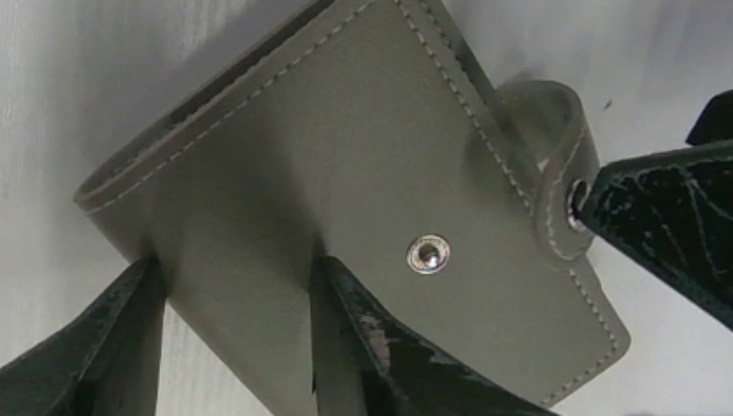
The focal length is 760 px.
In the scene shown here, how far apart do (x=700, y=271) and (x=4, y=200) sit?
12.1cm

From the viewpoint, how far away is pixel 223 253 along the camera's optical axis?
144 mm

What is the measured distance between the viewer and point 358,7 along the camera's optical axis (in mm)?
135

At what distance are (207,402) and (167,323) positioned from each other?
2.3cm

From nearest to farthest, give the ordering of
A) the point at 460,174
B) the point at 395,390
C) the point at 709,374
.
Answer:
the point at 395,390 → the point at 460,174 → the point at 709,374

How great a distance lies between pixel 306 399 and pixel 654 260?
0.076 metres

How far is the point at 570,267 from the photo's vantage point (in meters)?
0.159

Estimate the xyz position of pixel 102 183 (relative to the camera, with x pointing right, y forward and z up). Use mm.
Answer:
(-51, 140, 5)

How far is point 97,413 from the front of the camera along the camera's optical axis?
82mm

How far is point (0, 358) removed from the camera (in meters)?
0.148

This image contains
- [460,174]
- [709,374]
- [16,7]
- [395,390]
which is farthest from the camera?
[709,374]

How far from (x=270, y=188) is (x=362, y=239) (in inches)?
0.84

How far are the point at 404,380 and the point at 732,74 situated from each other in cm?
14.2

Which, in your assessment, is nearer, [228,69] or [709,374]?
[228,69]

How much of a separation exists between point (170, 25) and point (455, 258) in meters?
0.073

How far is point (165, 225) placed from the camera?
0.139 m

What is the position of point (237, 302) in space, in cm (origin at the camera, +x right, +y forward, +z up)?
(-2.6, 15.0, -1.9)

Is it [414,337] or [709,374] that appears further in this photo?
[709,374]

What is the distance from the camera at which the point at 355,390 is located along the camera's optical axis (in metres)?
0.089

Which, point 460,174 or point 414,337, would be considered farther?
point 460,174

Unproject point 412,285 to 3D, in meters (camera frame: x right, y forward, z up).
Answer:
(0.009, 0.157, -0.015)

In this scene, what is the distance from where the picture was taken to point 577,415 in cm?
21.4

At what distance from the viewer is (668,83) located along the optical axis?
0.188 meters
